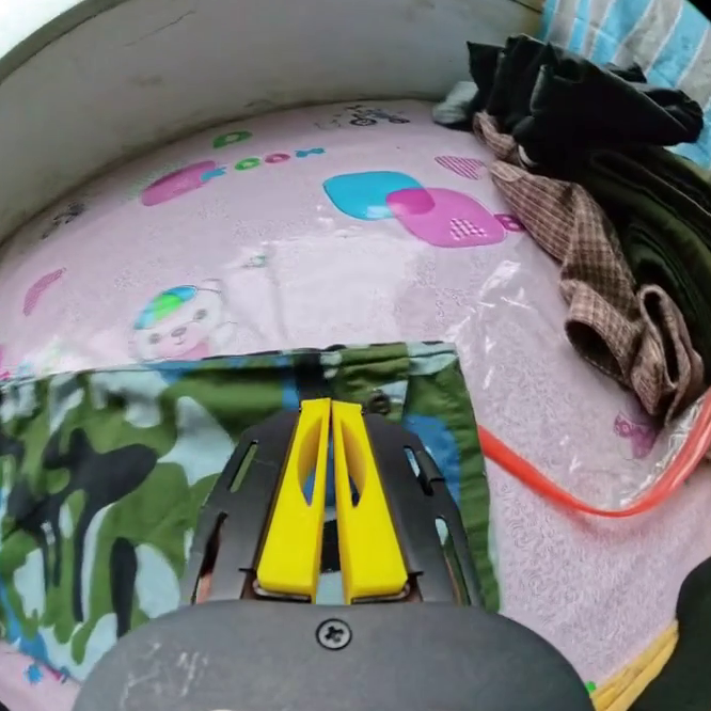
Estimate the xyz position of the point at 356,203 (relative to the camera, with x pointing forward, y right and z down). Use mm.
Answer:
(392, 4, -211)

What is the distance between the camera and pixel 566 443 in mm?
228

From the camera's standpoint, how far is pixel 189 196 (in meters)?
0.422

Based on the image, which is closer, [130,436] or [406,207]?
[130,436]

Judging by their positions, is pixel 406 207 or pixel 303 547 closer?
pixel 303 547

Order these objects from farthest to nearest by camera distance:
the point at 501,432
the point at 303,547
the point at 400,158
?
the point at 400,158
the point at 501,432
the point at 303,547

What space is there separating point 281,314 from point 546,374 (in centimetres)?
26.8

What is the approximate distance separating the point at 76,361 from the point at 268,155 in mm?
472

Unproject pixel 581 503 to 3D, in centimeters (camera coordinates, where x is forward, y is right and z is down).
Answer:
(19.0, 19.3, 11.4)

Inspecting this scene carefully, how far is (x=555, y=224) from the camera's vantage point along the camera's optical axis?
1.050 feet

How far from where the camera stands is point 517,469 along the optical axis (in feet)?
0.712

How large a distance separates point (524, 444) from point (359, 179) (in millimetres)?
421

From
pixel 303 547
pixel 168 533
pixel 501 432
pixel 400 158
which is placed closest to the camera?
pixel 303 547

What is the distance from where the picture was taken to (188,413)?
0.684 ft

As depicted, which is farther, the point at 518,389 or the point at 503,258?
the point at 503,258

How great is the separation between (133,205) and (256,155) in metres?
0.249

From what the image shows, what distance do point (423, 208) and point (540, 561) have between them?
42.4cm

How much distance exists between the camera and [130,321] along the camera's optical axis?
29.1 cm

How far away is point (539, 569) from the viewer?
176 millimetres

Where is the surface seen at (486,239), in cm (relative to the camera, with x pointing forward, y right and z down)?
(36.4, 17.1, -15.4)

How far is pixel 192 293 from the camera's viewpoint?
30.9cm

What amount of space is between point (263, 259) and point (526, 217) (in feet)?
1.154

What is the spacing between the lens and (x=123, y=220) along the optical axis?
0.409m
